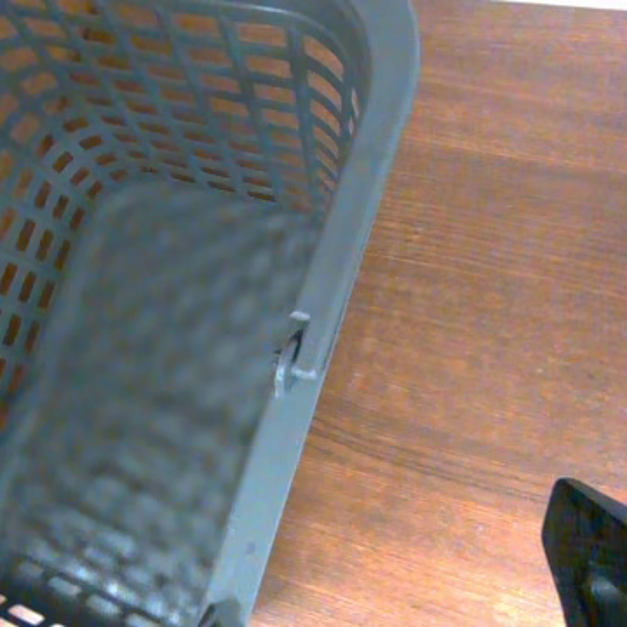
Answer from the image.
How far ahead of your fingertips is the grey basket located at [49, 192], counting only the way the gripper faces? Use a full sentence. The approach-axis offset between the TCP and the grey basket located at [49, 192] is 38.2 centimeters.
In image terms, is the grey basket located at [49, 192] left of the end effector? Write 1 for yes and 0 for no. 1
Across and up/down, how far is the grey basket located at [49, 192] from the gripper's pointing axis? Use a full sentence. The in-plane displacement from the gripper axis to the grey basket located at [49, 192] amounts to 17.8 centimeters left and 3.9 centimeters down.
